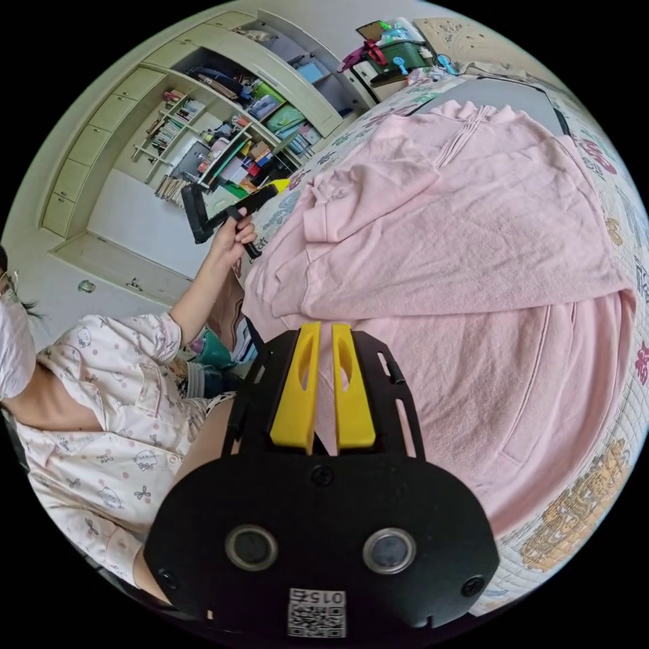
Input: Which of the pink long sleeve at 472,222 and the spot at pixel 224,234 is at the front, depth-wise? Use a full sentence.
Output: For the pink long sleeve at 472,222 versus the spot at pixel 224,234, closer to the camera is the pink long sleeve at 472,222.
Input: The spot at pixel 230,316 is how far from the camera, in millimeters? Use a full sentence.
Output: Seen from the camera, the spot at pixel 230,316 lies at a depth of 820 mm.
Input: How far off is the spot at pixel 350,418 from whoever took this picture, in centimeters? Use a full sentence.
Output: The estimated depth of the spot at pixel 350,418 from the camera is 6.7 cm.
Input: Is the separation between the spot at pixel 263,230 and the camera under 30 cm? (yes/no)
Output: no
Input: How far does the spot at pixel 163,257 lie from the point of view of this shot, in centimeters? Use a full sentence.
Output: From the viewpoint of this photo, the spot at pixel 163,257 is 229.4 cm away.
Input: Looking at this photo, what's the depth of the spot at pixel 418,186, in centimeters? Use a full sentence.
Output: The spot at pixel 418,186 sits 19.6 cm from the camera.
